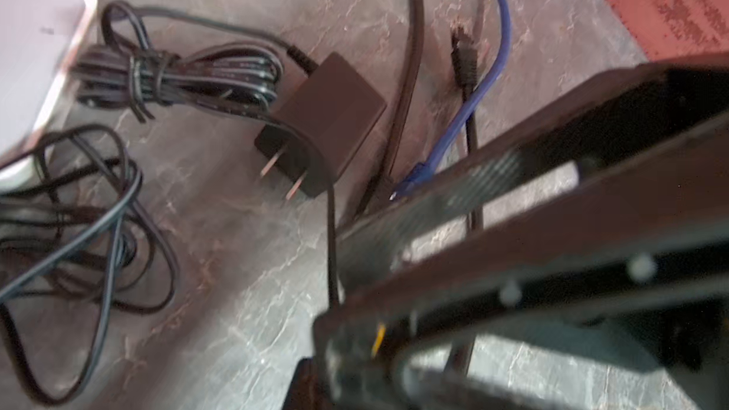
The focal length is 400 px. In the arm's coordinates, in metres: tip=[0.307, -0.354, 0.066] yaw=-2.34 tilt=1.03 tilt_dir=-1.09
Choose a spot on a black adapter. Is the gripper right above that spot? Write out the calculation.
Black adapter: pixel (334, 107)
Spot straight below the gripper: (254, 379)
Offset right in the image ≈ 0.016 m
Offset up in the image ≈ 0.092 m
Image right, in the arm's axes = (cos(yaw), sin(yaw)) = (cos(-2.34), sin(-2.34)) = (-0.696, -0.718)
Image up, in the arm's axes = (-sin(yaw), cos(yaw)) = (0.718, -0.696)
Move = offset right * image right + offset up * image up = 0.016 * (-0.696, -0.718) + 0.092 * (0.718, -0.696) = (0.055, -0.076) m
Goal = tip + move = (0.307, -0.354) + (0.055, -0.076) = (0.362, -0.430) m
Length of the move = sqrt(0.055^2 + (-0.076)^2) = 0.094 m
Lined up (within 0.02 m)? 0.094 >= 0.02, so no
